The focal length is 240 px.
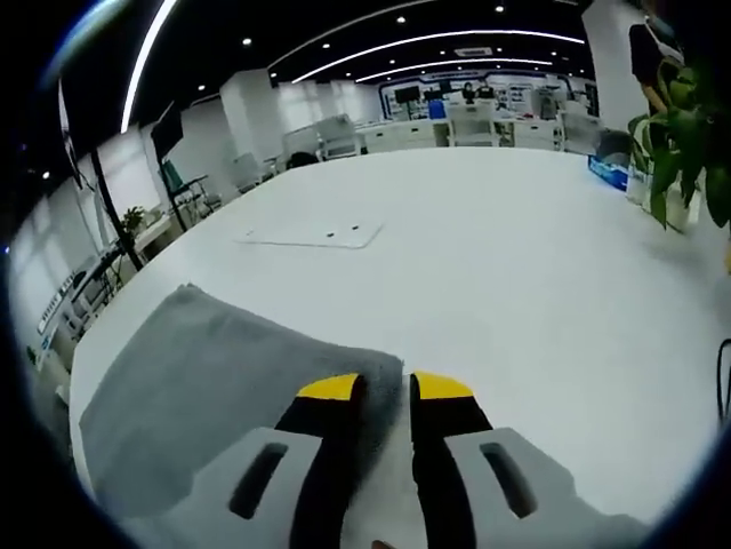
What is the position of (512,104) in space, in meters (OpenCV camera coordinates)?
(3.172, -3.845, 4.117)

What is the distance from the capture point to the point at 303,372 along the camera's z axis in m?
0.143

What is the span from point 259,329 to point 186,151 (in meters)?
5.051

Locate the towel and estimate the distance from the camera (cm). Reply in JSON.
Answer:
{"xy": [217, 378], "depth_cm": 15.1}

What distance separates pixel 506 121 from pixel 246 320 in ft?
8.298

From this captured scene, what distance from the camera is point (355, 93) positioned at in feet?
17.481

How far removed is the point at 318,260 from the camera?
0.876 ft

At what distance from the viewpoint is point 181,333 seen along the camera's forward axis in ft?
0.672

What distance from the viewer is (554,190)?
304mm

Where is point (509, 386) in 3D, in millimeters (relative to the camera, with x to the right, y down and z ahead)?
(75, 67, 111)

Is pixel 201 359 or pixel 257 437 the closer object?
pixel 257 437

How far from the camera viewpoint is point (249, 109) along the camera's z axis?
3.091 m

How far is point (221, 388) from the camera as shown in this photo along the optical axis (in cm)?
14.2

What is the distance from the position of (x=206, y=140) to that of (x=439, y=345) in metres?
5.324

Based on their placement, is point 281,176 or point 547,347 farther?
point 281,176

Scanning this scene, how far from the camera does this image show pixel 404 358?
0.145 meters

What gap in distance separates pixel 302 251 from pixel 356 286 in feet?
0.388

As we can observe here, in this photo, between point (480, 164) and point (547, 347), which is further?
point (480, 164)

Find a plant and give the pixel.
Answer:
[685, 126]
